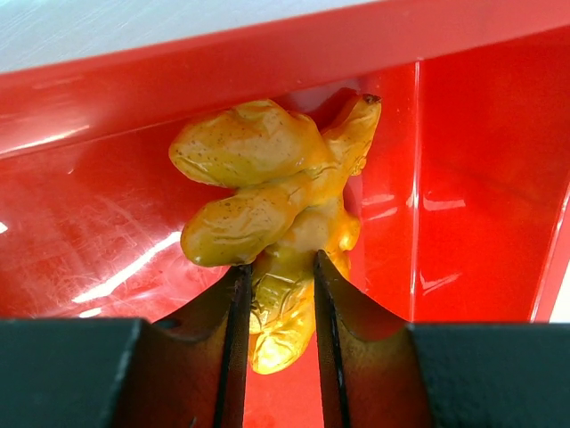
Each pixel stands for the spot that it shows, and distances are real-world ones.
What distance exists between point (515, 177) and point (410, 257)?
8.2cm

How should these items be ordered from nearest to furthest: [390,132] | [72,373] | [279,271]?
[72,373] < [279,271] < [390,132]

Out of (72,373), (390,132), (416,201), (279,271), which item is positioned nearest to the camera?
(72,373)

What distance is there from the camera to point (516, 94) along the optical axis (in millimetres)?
130

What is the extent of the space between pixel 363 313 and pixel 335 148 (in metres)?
0.075

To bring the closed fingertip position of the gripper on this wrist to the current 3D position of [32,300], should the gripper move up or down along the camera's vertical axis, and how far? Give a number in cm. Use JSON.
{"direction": "down", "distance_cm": 2.0}

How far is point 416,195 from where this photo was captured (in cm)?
18.8

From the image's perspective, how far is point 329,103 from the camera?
0.150 metres

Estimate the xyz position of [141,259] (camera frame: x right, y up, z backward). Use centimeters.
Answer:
(-6.5, -2.2, -15.4)

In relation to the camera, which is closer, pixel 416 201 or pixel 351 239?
pixel 351 239

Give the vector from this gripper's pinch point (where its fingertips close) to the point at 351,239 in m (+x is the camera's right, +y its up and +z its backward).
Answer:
(0.031, 0.005, -0.007)

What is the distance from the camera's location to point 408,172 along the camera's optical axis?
180mm

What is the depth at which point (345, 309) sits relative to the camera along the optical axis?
0.271ft

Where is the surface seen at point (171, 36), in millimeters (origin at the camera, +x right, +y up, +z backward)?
(-38, 58, -115)

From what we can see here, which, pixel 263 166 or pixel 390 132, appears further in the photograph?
pixel 390 132

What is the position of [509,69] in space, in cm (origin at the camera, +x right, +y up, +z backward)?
(8.4, 5.2, -12.9)

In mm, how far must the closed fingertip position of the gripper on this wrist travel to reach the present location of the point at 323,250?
19

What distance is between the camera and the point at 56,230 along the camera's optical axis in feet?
0.445

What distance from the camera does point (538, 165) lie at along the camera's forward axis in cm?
13.0

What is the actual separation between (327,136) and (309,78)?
40 millimetres

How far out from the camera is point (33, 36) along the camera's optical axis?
10.5 cm

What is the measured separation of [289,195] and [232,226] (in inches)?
0.93

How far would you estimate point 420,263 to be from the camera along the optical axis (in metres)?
0.209

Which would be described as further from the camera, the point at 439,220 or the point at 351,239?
the point at 439,220

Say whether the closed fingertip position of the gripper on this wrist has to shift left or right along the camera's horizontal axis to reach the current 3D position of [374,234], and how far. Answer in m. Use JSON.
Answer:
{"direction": "right", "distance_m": 0.051}

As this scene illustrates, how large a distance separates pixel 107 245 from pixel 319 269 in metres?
0.091

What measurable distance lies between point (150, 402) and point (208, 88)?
8.2 cm
